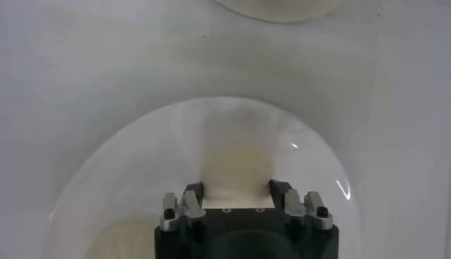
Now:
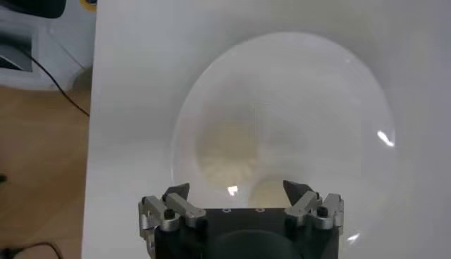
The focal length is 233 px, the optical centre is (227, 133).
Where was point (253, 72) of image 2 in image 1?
[166, 149]
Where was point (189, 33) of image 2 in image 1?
[79, 96]
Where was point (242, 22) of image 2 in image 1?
[154, 80]
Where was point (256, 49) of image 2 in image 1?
[166, 121]
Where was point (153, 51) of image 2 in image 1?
[24, 122]
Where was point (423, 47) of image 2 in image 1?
[383, 102]
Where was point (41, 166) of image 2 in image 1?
out of view
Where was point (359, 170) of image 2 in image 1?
hidden
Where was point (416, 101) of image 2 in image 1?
[381, 165]
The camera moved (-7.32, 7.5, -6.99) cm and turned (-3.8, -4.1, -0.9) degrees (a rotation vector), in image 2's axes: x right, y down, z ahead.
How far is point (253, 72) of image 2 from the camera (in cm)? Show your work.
Match in image 1: (166, 149)
Lens distortion: small
With the camera's turn undone = (166, 149) rotated by (3.8, 4.1, 0.9) degrees = (184, 133)
Disparity in x = 184 − 253 = -69 px
Pixels from centre = 184 − 227 = -43 px
Depth = (focal length × move right − pixels from centre × move ahead) / disparity = (233 × (-7.32) − (-43) × (-6.99)) / (-69) = (-1705.56 − 300.57) / (-69) = -2006.13 / (-69) = 29.1 cm
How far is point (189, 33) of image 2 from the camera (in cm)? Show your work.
Match in image 1: (79, 96)
Lens distortion: small
With the camera's turn undone = (79, 96) rotated by (3.8, 4.1, 0.9) degrees = (100, 80)
Disparity in x = 100 − 189 = -89 px
Pixels from centre = 100 − 227 = -127 px
Depth = (focal length × move right − pixels from centre × move ahead) / disparity = (233 × (-7.32) − (-127) × (-6.99)) / (-89) = (-1705.56 − 887.73) / (-89) = -2593.29 / (-89) = 29.1 cm
